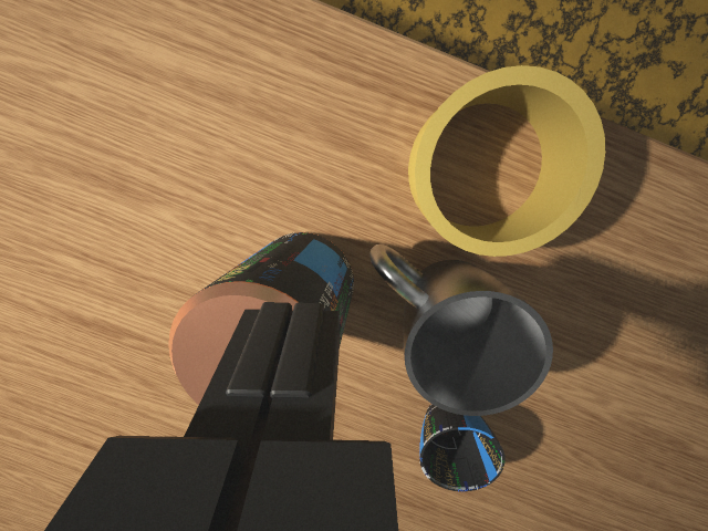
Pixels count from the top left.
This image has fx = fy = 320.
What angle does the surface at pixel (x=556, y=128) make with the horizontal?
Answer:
90°
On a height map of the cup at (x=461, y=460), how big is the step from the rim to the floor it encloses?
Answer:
0.040 metres
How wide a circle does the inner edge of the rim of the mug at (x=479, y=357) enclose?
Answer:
0.068 metres
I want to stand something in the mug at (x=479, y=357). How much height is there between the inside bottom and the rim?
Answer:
0.069 metres
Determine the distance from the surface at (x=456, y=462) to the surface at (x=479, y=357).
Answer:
0.101 metres
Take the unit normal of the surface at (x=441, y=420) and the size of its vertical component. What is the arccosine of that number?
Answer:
81°
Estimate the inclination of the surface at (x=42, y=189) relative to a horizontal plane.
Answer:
0°
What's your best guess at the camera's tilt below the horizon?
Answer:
72°
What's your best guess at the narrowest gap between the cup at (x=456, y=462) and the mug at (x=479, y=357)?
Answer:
0.039 metres
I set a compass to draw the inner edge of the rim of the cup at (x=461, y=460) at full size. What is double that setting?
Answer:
0.055 metres
